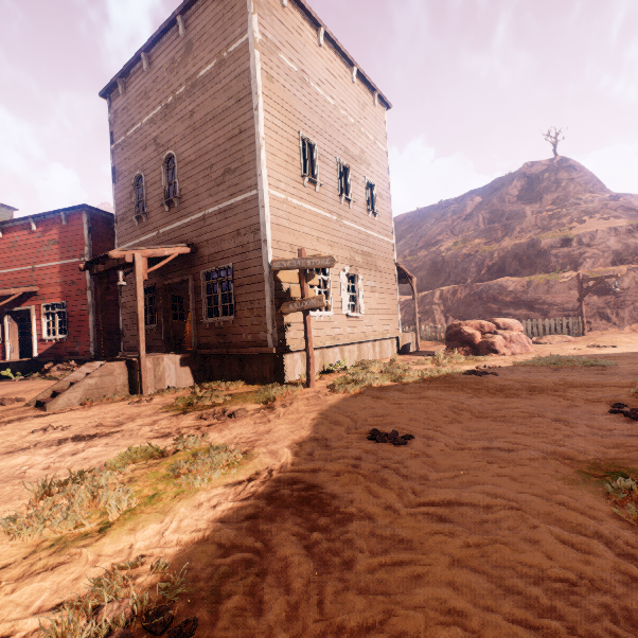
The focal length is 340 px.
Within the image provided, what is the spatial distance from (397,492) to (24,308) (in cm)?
1808

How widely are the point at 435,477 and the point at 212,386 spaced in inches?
274

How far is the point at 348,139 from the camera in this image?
40.4 ft

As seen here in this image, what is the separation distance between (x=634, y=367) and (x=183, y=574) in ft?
33.1

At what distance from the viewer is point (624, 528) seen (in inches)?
90.5

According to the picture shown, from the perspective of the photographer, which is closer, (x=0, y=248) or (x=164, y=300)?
(x=164, y=300)

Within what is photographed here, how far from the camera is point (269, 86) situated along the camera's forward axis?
9032mm

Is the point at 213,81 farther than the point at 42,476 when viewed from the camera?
Yes

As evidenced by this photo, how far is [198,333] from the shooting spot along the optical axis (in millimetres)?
10244

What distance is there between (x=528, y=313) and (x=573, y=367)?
42.6ft

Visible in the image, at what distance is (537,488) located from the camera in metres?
2.90

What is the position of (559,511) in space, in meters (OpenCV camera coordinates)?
(1.78, 1.43, 2.50)

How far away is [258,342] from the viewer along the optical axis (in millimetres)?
8764

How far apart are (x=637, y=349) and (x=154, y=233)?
16.4m

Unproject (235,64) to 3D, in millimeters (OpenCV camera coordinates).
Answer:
(-2204, -6742, 9098)

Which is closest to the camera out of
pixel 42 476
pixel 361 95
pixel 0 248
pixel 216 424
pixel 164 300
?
pixel 42 476

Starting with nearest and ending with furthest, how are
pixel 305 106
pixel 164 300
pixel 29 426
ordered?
pixel 29 426 → pixel 305 106 → pixel 164 300

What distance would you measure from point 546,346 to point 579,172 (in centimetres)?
3812

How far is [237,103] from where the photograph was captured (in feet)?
29.8

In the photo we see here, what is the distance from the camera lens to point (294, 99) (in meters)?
9.89

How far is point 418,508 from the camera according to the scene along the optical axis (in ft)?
8.69

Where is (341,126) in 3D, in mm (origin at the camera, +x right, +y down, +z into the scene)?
(797, -6718, 11981)

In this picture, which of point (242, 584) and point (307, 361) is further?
point (307, 361)
